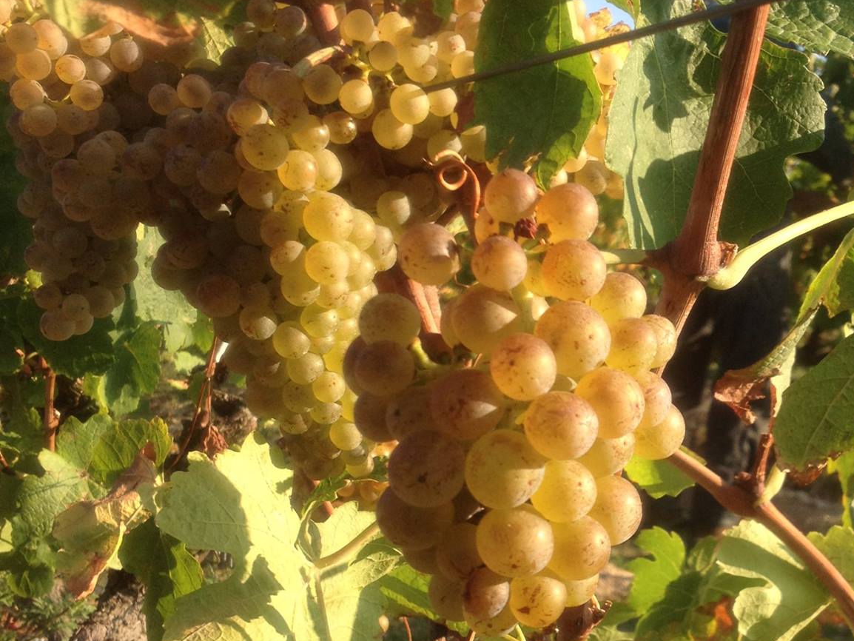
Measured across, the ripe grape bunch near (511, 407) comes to 7.4 cm.
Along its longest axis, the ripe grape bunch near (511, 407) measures 10.4 cm.
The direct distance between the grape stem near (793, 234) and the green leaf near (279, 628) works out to 20.4 cm.
